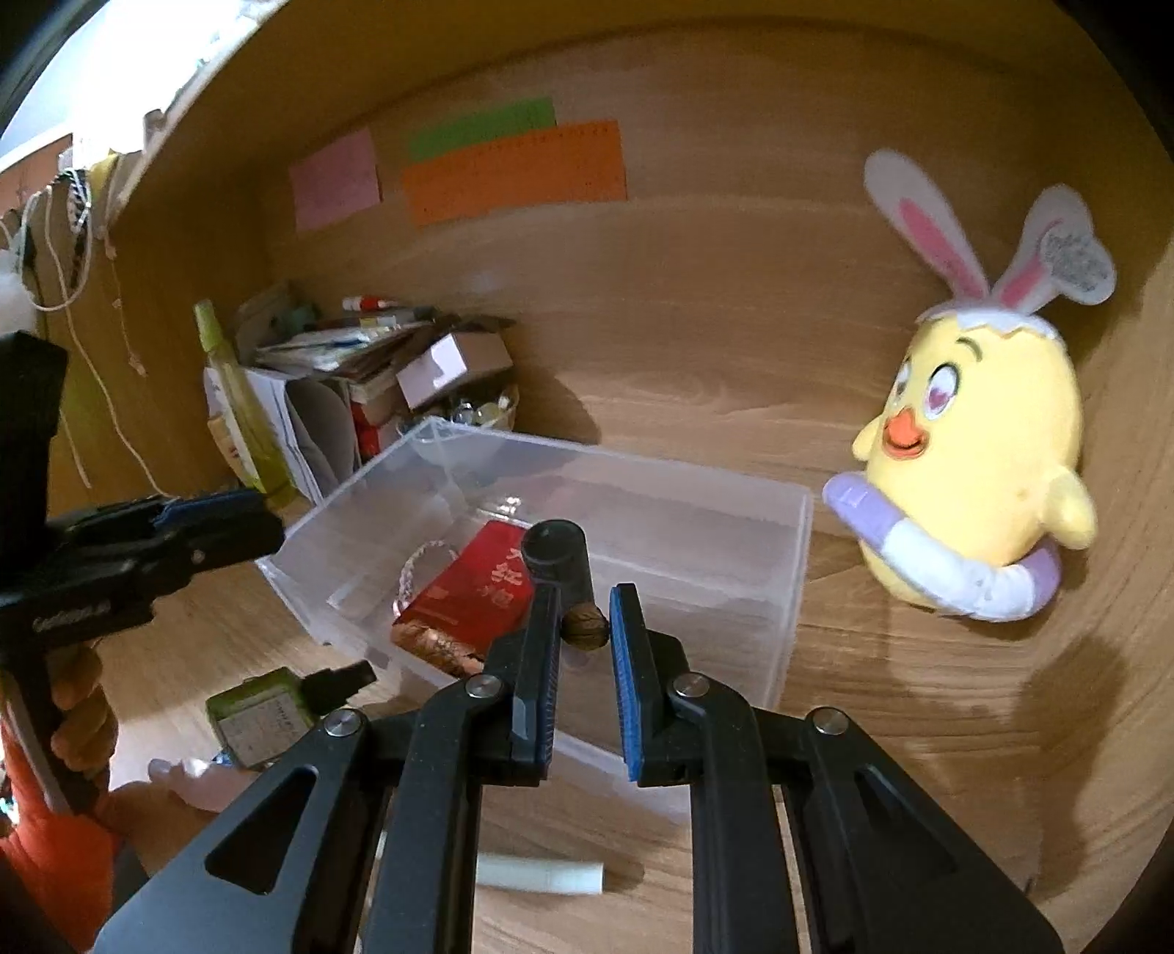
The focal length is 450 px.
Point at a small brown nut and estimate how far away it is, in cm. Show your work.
Position in the image: (585, 624)
Opposite edges: (585, 602), (585, 650)
Apparent size = 650 - 602 = 48 px
Physical size ≈ 1.3 cm
Distance from the camera = focal length · physical size / apparent size = 450 · 1.3 / 48 = 12.2 cm
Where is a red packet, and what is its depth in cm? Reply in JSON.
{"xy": [478, 597], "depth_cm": 24.7}
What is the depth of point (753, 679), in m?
0.208
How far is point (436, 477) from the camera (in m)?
0.325
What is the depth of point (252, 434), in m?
0.345
